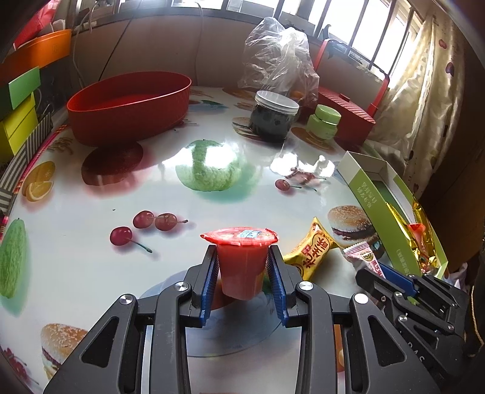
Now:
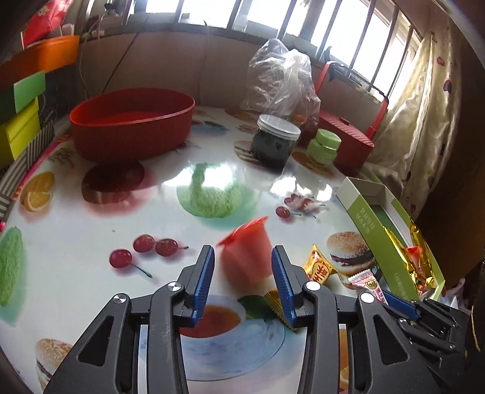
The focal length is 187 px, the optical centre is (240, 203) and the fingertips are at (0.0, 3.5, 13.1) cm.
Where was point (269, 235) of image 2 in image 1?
[269, 207]
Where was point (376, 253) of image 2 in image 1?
[378, 228]
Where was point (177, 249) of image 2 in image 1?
[176, 223]
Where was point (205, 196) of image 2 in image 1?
[204, 171]
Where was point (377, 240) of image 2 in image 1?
[379, 216]
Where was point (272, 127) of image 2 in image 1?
[270, 102]
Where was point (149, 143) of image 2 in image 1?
[147, 123]
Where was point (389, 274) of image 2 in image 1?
[391, 250]
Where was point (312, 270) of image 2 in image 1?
[312, 241]
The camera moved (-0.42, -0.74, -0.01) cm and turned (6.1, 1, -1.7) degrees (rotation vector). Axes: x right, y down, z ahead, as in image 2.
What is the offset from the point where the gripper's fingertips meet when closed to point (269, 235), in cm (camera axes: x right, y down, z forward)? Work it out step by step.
Match in image 1: (269, 207)
Lens distortion: small
Without the rotation = (269, 207) rotated by (-6.1, -1, 1.7) degrees = (265, 228)
Disparity in y = 228 - 235 = -7 px, too small to triangulate
Depth ≈ 18.5 cm
Right of the camera = (x - centre x) × depth / focal length = (269 - 240) × 18.5 / 187 = 2.9 cm
Down from the camera = (y - centre y) × depth / focal length = (235 - 203) × 18.5 / 187 = 3.2 cm
Offset = (right, down, depth) - fingertips = (2.9, 3.2, 18.5) - (0.0, 3.5, 13.1) = (2.9, -0.3, 5.4) cm
Between the fingers? no
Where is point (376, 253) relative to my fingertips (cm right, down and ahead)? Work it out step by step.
Match in image 1: (378, 228)
Lens distortion: too large to triangulate
Depth ≈ 19.6 cm
Right of the camera ≈ 18.2 cm
Down from the camera ≈ 6.8 cm
Offset = (right, down, depth) - fingertips = (18.2, 6.8, 19.6) - (0.0, 3.5, 13.1) = (18.2, 3.3, 6.5) cm
Between the fingers? no
